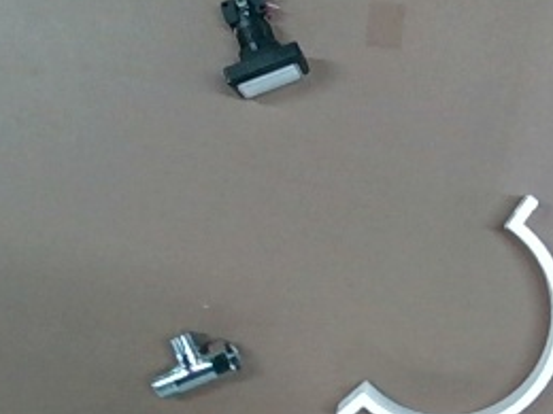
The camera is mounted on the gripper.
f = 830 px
Question: What's the depth of the spot at [92, 221] in this frame? Measure in m. Tell me briefly.
Answer: 0.585 m, roughly.

Question: Find the distance between the spot at [32, 153] and the camera. Measure in m. Tell me briefly.
Answer: Somewhere near 0.591 m.

Question: I'd like to know the distance between the spot at [530, 132] and the spot at [352, 317]. Measure in m. Tell me briefly.
Answer: approx 0.173 m

Question: How far away from the viewer does the spot at [394, 234] sit? Measure in m. Tell me briefly.
Answer: That's 0.554 m.

Question: I want to know how far the spot at [92, 221] is from the spot at [96, 342]. Measure in m. Tell me briefly.
Answer: About 0.083 m.

